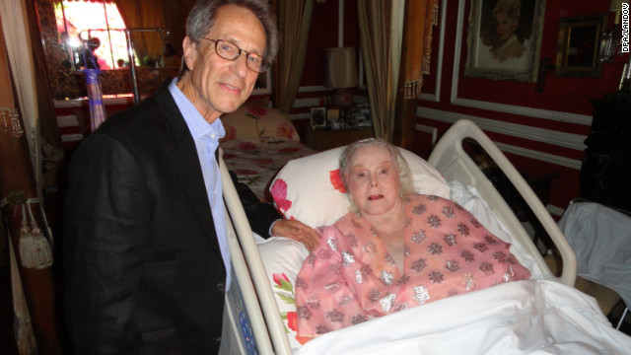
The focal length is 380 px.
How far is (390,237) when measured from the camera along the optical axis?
1.64m

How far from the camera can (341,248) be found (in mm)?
1532

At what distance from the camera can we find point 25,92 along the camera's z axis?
168 centimetres

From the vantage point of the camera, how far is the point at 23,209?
5.63 feet

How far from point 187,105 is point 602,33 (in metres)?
2.92

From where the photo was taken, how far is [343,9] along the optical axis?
5137 mm

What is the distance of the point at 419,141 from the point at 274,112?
1.71m

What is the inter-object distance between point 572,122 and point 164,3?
4334mm

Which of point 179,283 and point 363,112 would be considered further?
point 363,112

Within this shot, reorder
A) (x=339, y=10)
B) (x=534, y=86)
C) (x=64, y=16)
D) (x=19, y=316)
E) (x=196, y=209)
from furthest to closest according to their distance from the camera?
(x=339, y=10)
(x=64, y=16)
(x=534, y=86)
(x=19, y=316)
(x=196, y=209)

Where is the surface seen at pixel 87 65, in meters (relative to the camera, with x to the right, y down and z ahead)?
(-1.15, -0.56, 1.92)

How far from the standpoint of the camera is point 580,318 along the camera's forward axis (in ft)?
4.33

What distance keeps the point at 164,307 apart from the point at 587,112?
3.16 meters

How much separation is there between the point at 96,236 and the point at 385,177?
3.79ft

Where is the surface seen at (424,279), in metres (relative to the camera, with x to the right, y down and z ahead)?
(0.40, 0.37, 1.39)

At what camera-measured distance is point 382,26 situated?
2.50 metres

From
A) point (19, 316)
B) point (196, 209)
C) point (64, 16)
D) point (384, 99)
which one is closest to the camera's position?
point (196, 209)

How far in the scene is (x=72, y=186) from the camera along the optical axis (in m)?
0.84

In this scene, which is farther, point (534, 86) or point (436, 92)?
point (436, 92)

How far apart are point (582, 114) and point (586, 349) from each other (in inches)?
90.9

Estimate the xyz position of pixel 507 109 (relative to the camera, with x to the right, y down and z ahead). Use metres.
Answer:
(1.70, -0.60, 3.38)

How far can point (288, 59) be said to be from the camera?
4.38 meters
